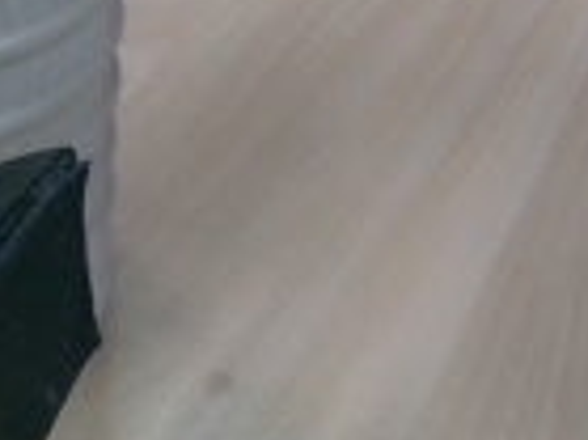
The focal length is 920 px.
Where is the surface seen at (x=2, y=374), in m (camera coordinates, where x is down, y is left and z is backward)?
(0.012, 0.024, -0.078)

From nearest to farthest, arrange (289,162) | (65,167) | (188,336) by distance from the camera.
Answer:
(65,167)
(188,336)
(289,162)

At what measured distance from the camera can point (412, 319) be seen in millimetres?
237

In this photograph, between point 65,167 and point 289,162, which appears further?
point 289,162

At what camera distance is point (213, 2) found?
32.0 cm

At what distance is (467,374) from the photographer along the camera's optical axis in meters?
0.228

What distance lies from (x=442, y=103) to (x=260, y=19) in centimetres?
7.1

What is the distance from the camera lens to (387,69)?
1.017 ft

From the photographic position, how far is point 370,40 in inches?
12.66

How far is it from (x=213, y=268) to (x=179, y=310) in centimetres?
1.6

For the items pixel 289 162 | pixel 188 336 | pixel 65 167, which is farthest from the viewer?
pixel 289 162

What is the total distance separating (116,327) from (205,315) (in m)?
0.021

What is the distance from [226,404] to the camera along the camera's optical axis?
0.212 metres

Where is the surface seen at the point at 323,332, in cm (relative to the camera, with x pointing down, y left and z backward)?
(2.7, -0.8, -22.9)

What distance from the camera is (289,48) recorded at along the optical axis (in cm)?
30.9

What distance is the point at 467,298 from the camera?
245 mm

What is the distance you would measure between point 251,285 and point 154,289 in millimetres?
24

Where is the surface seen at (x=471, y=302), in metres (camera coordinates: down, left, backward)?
(0.022, -0.047, -0.244)

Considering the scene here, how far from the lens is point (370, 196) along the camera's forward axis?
265mm

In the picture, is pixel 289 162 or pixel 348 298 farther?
pixel 289 162

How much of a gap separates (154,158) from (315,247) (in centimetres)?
5.3

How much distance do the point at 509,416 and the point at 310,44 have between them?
0.148 m
